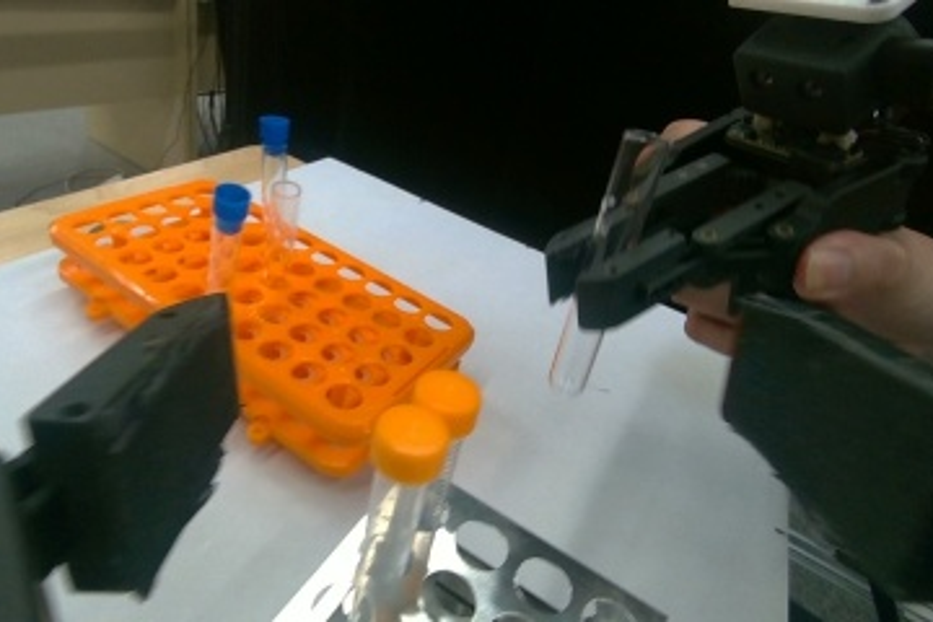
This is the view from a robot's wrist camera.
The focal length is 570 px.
**Question:** I need to know which is nearer the camera, the tube at column 646, row 149 or the orange rack.
**Answer:** tube

**Question:** Can the hand, opened 1 cm, get around the orange cap at column 413, row 434? Reply YES or NO.
**Answer:** NO

**Question:** Calculate the distance from the orange rack at column 340, row 333 to the tube at column 646, row 149. (in cm) Leave out the unit.
**Answer:** 18.9

